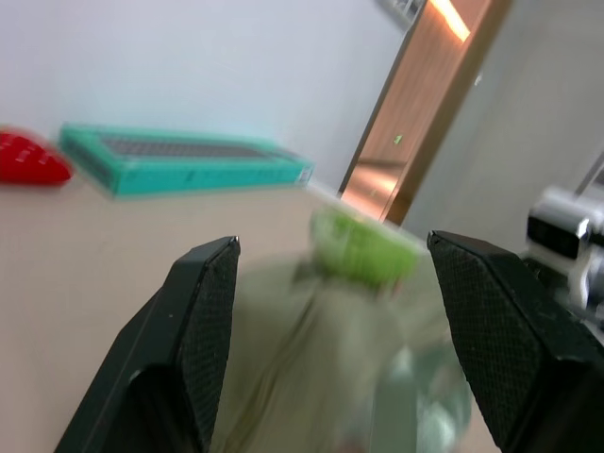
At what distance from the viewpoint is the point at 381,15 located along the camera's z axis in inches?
41.94

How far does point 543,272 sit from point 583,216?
0.052m

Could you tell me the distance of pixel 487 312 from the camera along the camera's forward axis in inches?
2.83

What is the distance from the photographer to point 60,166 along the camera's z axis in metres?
0.444

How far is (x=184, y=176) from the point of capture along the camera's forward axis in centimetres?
57.3

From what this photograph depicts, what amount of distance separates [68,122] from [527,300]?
669 millimetres

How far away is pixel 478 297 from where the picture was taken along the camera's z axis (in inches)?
2.96

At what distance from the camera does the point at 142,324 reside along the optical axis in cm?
6.4

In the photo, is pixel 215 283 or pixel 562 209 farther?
pixel 562 209

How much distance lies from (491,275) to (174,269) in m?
0.063

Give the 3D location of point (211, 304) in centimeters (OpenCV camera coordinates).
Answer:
(-1.9, 1.6, 7.4)

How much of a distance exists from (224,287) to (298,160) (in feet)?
2.641

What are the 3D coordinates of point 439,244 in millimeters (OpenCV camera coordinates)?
(35, 5, 99)

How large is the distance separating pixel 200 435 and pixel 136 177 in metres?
0.496

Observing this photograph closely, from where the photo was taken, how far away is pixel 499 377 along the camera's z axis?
0.223 ft

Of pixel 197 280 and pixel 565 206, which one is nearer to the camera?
pixel 197 280

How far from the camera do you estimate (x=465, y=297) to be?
3.19 inches

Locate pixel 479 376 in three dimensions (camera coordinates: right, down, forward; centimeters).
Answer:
(3.5, 3.0, 7.5)

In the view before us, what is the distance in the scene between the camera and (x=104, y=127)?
0.596 metres

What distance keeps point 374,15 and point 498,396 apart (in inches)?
45.53
